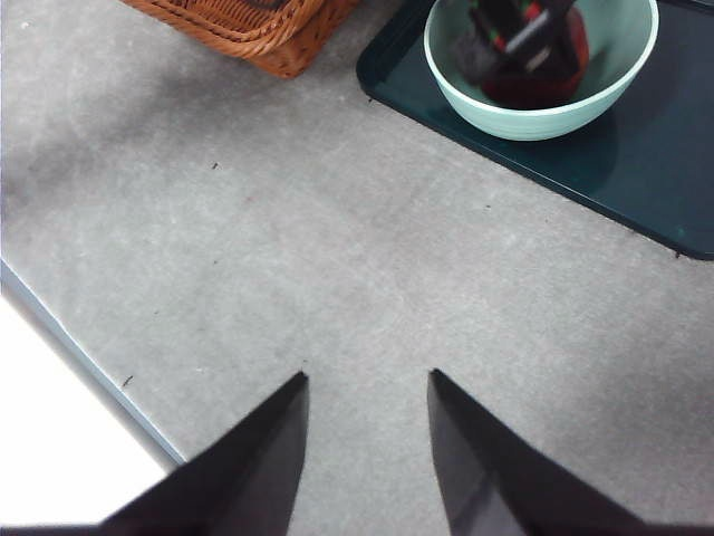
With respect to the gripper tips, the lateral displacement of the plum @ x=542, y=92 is 100 mm to the right.
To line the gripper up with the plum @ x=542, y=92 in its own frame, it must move 61 mm up.
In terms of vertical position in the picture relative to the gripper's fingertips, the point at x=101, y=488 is further down.
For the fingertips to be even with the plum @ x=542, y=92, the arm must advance 198 mm.
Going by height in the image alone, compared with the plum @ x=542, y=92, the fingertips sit lower.
